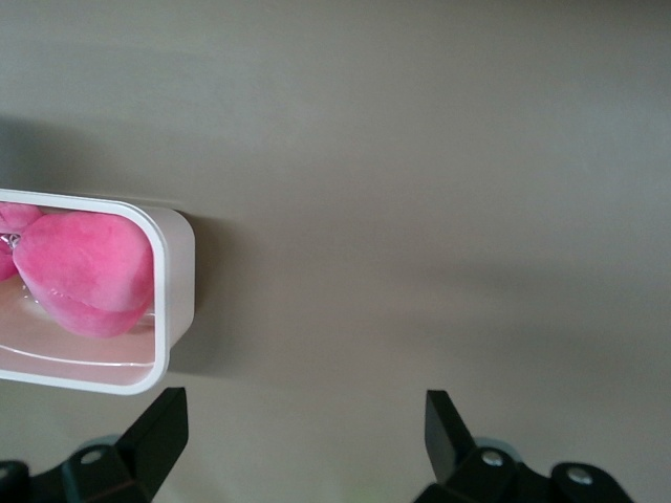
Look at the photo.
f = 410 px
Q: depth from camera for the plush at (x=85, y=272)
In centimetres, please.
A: The camera is 46.6 cm from the plush at (x=85, y=272).
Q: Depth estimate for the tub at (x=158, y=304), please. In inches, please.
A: Maybe 17.8 in.
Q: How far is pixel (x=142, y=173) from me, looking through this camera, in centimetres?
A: About 57.8 cm.
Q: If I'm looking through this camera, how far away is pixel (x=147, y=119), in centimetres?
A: Close to 56.2 cm.
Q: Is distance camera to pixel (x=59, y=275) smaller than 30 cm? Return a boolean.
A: false
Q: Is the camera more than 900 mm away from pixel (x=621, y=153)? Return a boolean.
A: false
